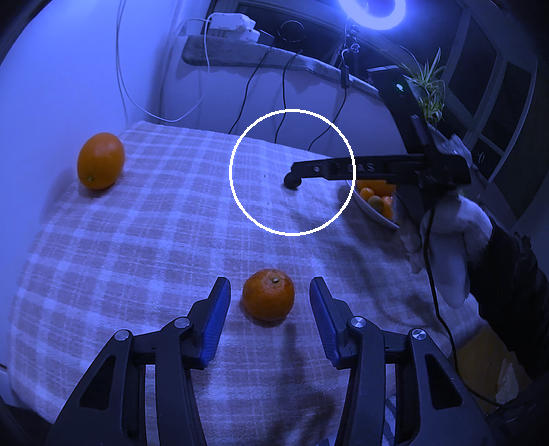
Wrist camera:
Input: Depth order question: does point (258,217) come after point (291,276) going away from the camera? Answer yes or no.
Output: yes
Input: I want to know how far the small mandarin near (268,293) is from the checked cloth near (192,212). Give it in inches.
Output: approx. 4.8 inches
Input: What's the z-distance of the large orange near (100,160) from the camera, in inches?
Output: approx. 6.5 inches
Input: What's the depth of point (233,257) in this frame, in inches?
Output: approx. 7.2 inches
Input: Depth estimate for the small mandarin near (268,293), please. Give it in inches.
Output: approx. 5.3 inches
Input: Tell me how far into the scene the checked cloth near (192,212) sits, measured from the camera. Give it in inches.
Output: approx. 8.2 inches
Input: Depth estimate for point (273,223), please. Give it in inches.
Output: approx. 9.1 inches
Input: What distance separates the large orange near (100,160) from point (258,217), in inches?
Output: approx. 7.6 inches
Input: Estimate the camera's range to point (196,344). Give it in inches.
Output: approx. 2.6 inches
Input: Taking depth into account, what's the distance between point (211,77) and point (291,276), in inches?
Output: approx. 19.7 inches
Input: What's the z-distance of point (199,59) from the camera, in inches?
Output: approx. 14.2 inches
